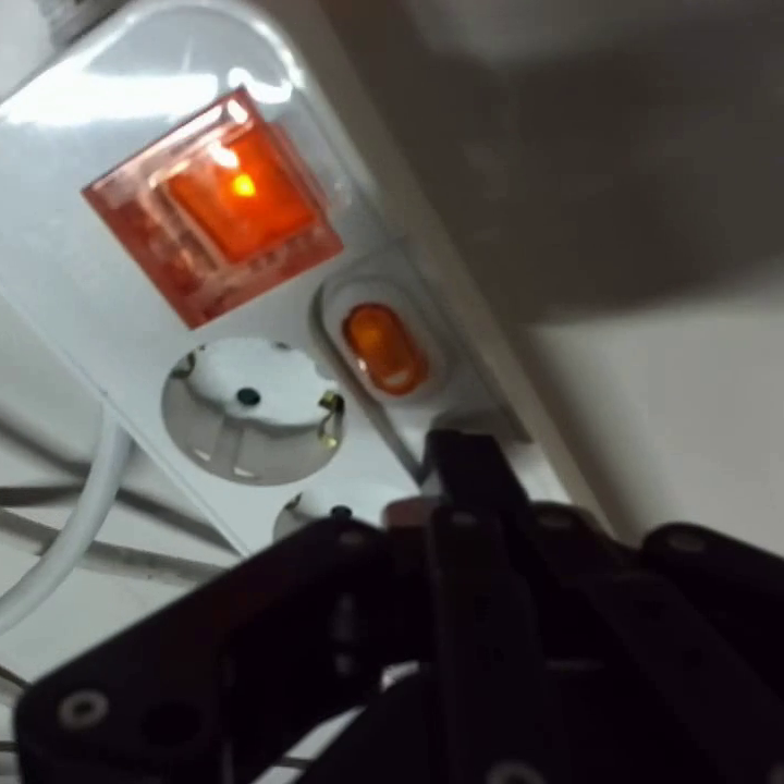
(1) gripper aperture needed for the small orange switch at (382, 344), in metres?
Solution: Just about 0.012 m.
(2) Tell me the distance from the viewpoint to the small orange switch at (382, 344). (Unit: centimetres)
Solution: 15.9 cm.
